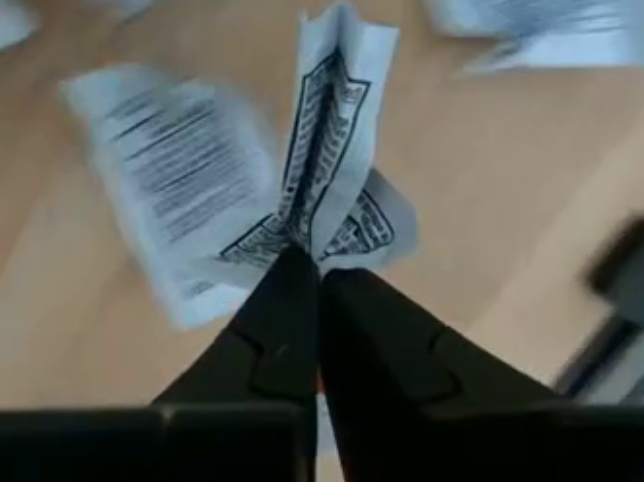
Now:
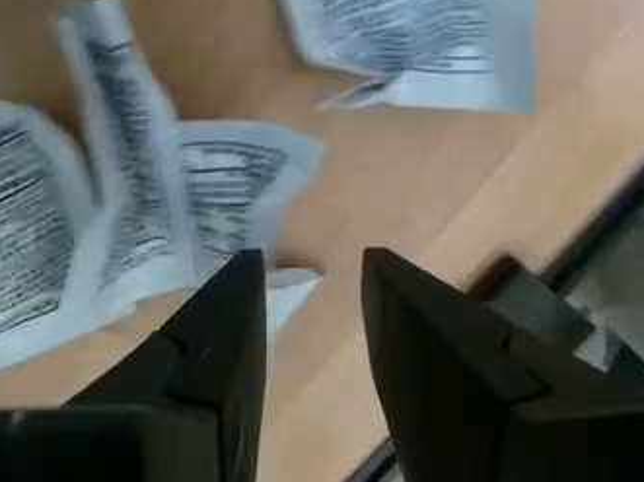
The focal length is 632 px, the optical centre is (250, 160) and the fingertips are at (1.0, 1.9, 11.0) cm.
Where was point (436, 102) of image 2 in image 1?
[571, 60]
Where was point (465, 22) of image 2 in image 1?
out of view
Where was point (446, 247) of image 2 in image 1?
[579, 213]
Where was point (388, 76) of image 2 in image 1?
[524, 40]
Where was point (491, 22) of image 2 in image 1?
out of view
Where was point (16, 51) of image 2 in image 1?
[212, 35]
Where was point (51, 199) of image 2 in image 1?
[240, 166]
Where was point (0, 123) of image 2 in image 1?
[198, 100]
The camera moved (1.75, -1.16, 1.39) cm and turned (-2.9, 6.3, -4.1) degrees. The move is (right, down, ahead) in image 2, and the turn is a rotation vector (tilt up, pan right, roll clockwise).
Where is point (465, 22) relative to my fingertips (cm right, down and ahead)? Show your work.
Same point in image 1: out of view, so can't triangulate
Depth by eye ≈ 11.2 cm
Right of the camera = (x - centre x) * depth / focal length = (465 - 250) * 11.2 / 632 = 3.8 cm
Down from the camera = (y - centre y) * depth / focal length = (22 - 160) * 11.2 / 632 = -2.4 cm
From the fingertips = (right, down, depth) - fingertips = (3.8, -2.4, 11.2) - (1.0, 1.9, 11.0) = (2.8, -4.3, 0.2) cm
Between the fingers? no
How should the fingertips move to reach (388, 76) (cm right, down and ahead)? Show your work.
Same point in image 1: (524, 40)
Lens distortion: small
With the camera's turn undone = (524, 40) rotated by (2.9, -6.3, 4.1) degrees = (456, 29)
Parallax in x = 456 - 388 = 68 px
Pixels from centre = 456 - 250 = 206 px
Depth = (focal length * move right - pixels from centre * move ahead) / parallax = (632 * 1.75 - 206 * 1.39) / 68 = (1106 - 286.34) / 68 = 819.66 / 68 = 12.1 cm
Right of the camera = (x - centre x) * depth / focal length = (388 - 250) * 12.1 / 632 = 2.6 cm
Down from the camera = (y - centre y) * depth / focal length = (76 - 160) * 12.1 / 632 = -1.6 cm
From the fingertips = (right, down, depth) - fingertips = (2.6, -1.6, 12.1) - (1.0, 1.9, 11.0) = (1.6, -3.5, 1.1) cm
Between the fingers? no
